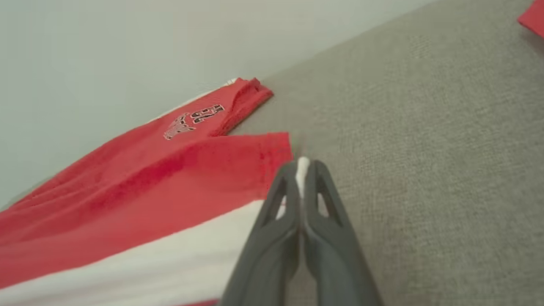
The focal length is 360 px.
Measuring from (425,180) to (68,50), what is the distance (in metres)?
0.593

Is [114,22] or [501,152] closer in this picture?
[501,152]

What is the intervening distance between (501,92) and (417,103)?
0.144 feet

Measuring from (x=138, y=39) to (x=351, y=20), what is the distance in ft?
1.007

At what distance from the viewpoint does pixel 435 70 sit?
0.213 meters

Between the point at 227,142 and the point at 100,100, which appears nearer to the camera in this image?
the point at 227,142

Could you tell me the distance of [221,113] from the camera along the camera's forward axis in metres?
0.330

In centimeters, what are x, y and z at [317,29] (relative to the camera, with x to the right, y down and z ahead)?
(6.2, -16.5, 48.2)

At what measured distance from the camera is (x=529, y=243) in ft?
0.382

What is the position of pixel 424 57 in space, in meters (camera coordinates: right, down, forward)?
(0.101, -0.063, 0.230)

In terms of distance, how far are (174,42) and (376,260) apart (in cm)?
47.8

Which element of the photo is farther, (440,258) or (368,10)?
(368,10)

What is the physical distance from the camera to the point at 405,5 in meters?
0.437

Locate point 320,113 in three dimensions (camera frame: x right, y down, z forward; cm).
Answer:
(3.4, -2.8, 25.2)

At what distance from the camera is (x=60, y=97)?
0.654m

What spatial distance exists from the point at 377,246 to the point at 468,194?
4.4 centimetres

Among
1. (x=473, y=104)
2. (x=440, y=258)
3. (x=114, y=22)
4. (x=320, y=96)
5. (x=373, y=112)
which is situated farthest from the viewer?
(x=114, y=22)

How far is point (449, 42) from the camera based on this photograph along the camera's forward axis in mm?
225

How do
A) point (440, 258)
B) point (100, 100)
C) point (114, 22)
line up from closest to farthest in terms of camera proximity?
point (440, 258)
point (114, 22)
point (100, 100)

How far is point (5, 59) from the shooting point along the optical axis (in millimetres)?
623

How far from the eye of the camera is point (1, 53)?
617 millimetres

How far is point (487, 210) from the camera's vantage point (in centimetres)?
13.3

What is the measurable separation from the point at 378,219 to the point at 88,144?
0.681m
